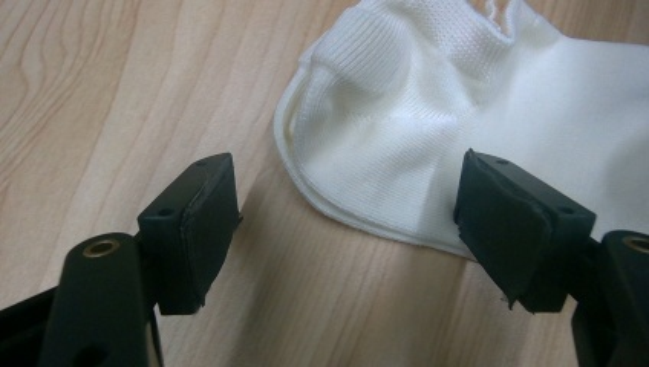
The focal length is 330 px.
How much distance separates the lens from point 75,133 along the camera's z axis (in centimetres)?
11.5

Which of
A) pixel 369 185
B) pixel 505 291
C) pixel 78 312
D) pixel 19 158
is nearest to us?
pixel 78 312

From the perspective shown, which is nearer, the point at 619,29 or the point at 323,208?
the point at 323,208

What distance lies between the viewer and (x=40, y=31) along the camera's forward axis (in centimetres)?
12.5

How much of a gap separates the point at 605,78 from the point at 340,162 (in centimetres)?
8.8

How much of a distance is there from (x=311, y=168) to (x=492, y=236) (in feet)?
0.157

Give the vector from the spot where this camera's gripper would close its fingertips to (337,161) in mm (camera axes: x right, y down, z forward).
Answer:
(-1, -2, -16)

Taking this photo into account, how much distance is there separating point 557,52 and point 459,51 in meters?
0.037

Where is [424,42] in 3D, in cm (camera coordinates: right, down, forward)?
(2.8, -4.0, 9.3)

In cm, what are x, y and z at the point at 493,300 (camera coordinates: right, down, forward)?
(5.1, 3.6, 10.0)

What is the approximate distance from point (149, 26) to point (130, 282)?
0.109 m

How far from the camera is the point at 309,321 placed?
0.099 meters

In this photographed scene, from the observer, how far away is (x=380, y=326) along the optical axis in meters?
0.099

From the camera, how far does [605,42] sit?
111 millimetres

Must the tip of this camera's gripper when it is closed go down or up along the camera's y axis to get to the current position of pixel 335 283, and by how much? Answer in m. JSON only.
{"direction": "down", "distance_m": 0.035}

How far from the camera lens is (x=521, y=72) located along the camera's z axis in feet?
0.333

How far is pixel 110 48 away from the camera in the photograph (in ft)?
0.404

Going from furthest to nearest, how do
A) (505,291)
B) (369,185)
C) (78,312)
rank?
1. (369,185)
2. (505,291)
3. (78,312)

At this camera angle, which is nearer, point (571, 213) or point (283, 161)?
point (571, 213)

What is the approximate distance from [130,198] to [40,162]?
35mm

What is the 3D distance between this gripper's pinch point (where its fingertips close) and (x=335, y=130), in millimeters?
20

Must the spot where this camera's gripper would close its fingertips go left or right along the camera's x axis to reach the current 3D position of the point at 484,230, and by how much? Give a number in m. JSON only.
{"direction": "right", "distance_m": 0.034}

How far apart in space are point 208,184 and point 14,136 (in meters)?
0.089

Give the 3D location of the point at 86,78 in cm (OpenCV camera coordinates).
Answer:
(-8.7, -3.8, 12.0)

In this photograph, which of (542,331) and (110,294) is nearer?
(110,294)

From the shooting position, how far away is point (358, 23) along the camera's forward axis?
8.2cm

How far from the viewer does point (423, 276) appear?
0.102 metres
